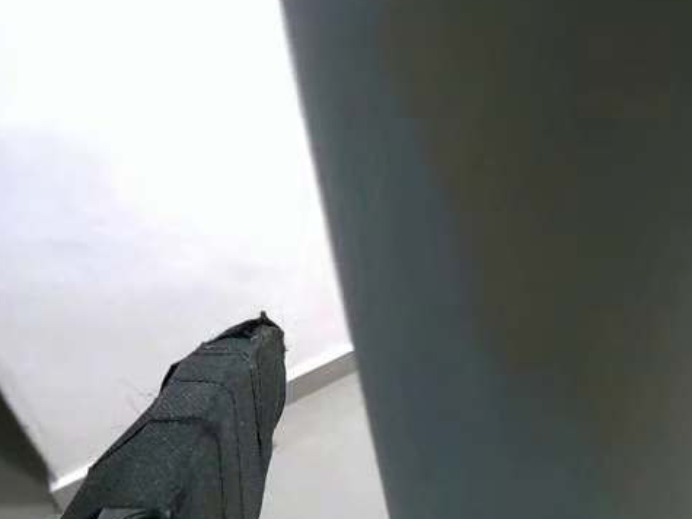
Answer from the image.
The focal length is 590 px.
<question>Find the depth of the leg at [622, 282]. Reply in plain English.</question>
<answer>That's 0.055 metres.</answer>
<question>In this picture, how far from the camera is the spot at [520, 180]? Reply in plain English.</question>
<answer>The depth is 0.058 metres.</answer>
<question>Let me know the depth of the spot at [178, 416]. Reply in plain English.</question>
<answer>Its depth is about 0.074 metres.</answer>
